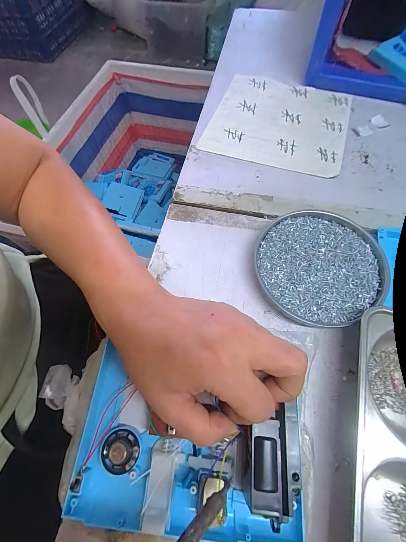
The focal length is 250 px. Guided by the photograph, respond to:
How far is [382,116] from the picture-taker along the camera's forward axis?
391 mm

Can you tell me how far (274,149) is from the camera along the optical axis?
36.8 cm

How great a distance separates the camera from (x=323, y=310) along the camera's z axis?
25.2 centimetres

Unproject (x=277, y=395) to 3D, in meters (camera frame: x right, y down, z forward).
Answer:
(0.050, 0.085, 0.167)

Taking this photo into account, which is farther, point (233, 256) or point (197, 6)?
point (197, 6)

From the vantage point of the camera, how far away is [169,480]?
180mm

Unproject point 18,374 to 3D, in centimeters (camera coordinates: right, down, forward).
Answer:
(-19.5, 11.0, 26.0)

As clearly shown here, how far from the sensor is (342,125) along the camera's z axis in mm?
385

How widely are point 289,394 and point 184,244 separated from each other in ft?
0.660

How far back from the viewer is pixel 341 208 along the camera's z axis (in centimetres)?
31.3

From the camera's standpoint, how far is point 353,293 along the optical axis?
10.09 inches

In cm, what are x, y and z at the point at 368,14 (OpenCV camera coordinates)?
(29.9, -46.4, 44.5)

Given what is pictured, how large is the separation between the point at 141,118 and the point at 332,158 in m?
1.084

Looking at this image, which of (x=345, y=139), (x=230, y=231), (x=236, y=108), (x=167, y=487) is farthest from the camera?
(x=236, y=108)

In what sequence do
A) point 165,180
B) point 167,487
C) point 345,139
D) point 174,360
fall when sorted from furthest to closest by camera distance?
point 165,180 > point 345,139 > point 167,487 > point 174,360

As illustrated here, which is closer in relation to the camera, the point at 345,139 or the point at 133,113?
the point at 345,139

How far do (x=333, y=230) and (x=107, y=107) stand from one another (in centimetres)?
106.0

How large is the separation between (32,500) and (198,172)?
437mm

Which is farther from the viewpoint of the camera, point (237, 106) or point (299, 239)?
point (237, 106)

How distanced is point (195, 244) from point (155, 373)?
7.21 inches

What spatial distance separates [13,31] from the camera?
1.660 meters

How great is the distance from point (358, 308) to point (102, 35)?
2403mm

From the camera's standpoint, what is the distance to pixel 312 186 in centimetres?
33.3
